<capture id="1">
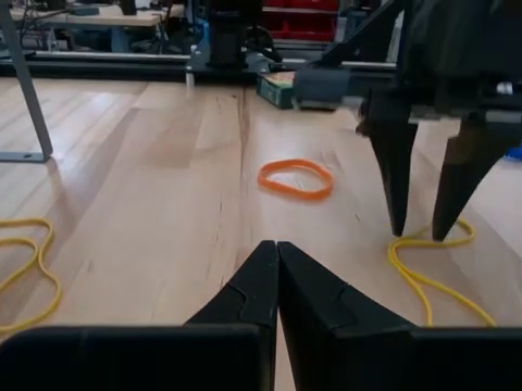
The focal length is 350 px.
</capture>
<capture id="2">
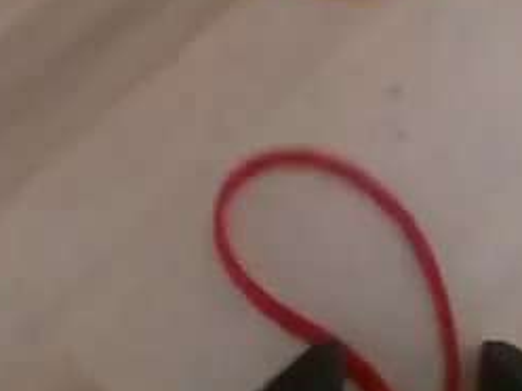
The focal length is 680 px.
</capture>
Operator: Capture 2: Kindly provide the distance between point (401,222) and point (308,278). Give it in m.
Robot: 0.02 m
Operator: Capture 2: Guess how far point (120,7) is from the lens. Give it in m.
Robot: 0.13 m
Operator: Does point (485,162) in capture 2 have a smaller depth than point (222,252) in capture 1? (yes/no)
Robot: Yes
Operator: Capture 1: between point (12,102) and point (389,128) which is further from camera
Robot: Point (12,102)
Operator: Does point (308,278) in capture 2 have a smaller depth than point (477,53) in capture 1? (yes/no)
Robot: Yes
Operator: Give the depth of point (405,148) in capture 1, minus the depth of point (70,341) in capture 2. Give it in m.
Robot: 0.10 m
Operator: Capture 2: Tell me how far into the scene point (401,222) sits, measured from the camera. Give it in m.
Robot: 0.11 m
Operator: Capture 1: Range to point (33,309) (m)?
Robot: 0.18 m
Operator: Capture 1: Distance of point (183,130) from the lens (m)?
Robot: 0.38 m
